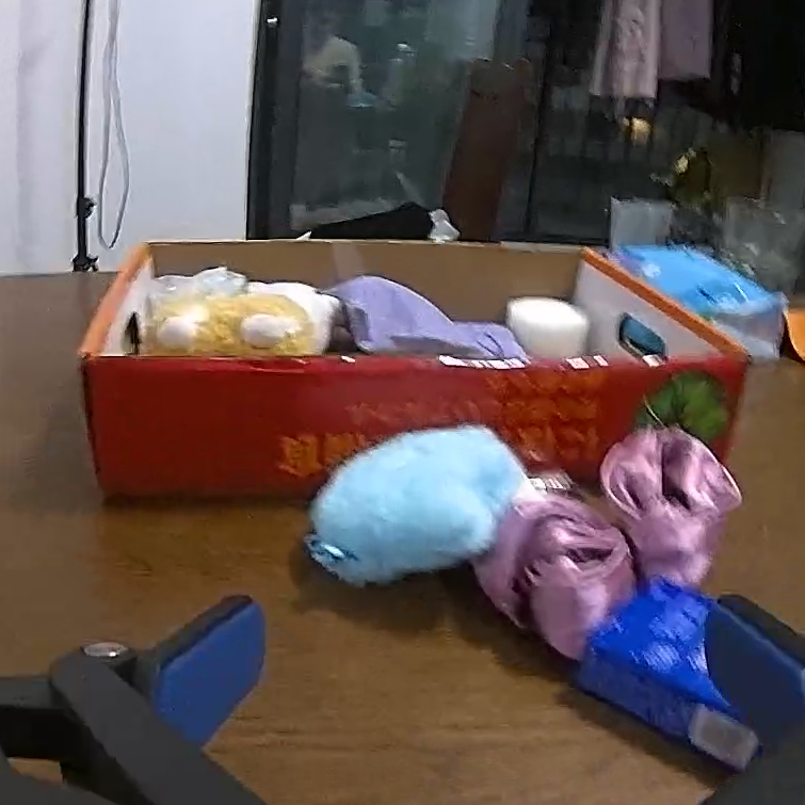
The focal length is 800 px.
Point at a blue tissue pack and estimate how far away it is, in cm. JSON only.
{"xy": [642, 664], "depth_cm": 24.7}
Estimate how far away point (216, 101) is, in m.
1.711
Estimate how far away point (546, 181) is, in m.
3.621
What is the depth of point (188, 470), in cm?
33.8
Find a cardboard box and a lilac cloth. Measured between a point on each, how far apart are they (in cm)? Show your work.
Cardboard box: pixel (198, 428), depth ~ 33.0 cm
Lilac cloth: pixel (672, 490), depth ~ 32.6 cm
Offset in the image plane ~ 20.4 cm
Depth offset = 33.0 - 32.6 = 0.4 cm
Total distance = sqrt(offset in the image plane**2 + depth offset**2) = sqrt(20.4**2 + 0.4**2) = 20.4 cm
